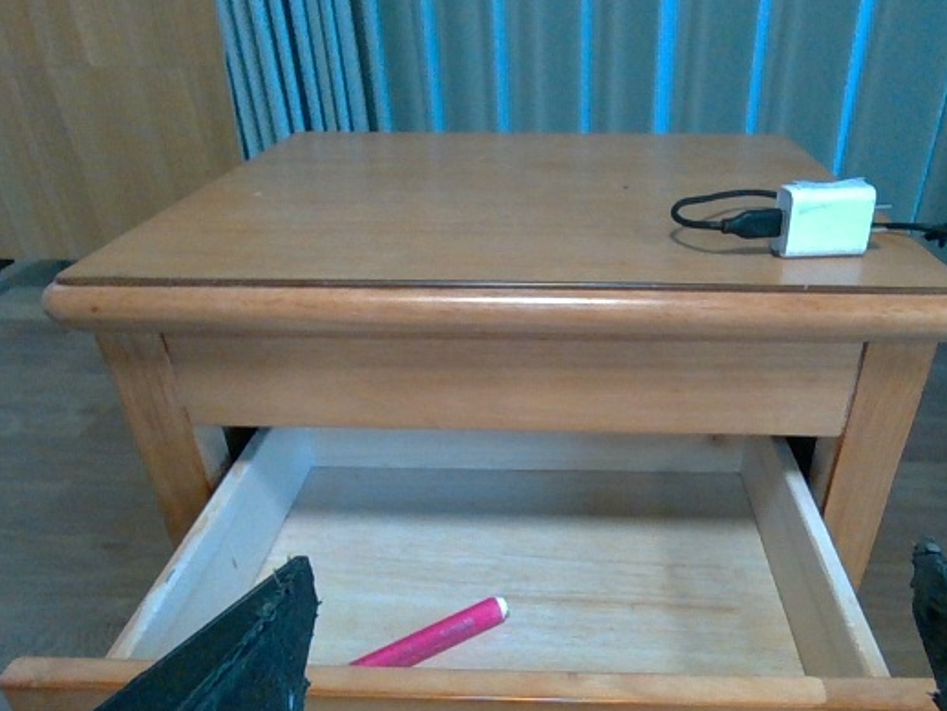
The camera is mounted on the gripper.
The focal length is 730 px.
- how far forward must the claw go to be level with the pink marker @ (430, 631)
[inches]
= 8.8
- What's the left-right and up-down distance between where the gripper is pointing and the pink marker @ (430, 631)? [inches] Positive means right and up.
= [-2.9, -9.8]
